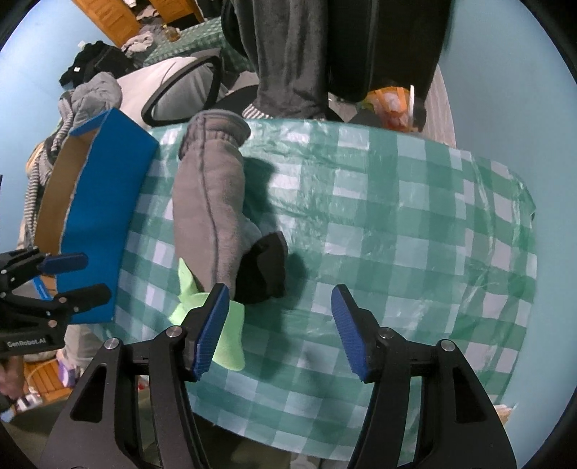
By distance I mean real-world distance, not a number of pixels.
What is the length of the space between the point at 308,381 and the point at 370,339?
155 mm

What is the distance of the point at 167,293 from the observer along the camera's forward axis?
0.24m

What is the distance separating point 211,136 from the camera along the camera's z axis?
0.616 ft

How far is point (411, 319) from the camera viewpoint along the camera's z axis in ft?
0.57

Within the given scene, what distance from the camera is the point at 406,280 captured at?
18.4cm

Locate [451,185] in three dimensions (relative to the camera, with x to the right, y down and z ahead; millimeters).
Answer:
(191, -54, 188)

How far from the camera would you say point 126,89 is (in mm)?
915

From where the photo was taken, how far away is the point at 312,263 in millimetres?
211

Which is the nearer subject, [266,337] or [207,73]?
[266,337]

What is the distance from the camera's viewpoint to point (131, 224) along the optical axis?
0.29 m

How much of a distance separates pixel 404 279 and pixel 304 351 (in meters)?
0.12

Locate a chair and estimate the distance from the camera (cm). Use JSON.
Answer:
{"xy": [180, 86], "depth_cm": 85.7}

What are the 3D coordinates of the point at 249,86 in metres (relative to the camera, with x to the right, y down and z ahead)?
(-0.095, -0.469, 0.595)

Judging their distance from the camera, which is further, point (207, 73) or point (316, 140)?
point (207, 73)

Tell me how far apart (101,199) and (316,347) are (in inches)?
12.50

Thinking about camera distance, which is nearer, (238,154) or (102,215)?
(238,154)

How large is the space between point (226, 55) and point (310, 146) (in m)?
1.46

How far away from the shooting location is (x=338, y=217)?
0.21 m
